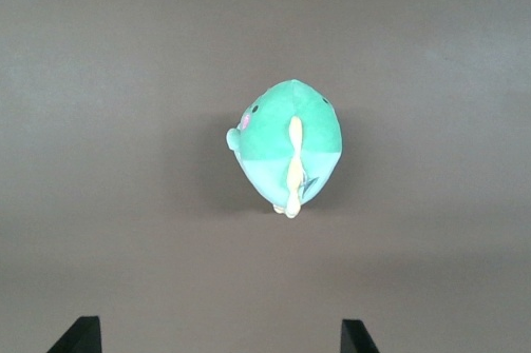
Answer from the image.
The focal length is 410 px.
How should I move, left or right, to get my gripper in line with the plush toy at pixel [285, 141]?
Compared with the jaws, the plush toy at pixel [285, 141] is off to the right.
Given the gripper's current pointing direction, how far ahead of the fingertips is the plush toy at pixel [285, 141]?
The forward distance from the fingertips along the approach axis to the plush toy at pixel [285, 141] is 8.6 inches.
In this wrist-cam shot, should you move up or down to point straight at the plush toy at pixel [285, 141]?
Aiming the end effector at the plush toy at pixel [285, 141] requires, in the camera image, a move up.
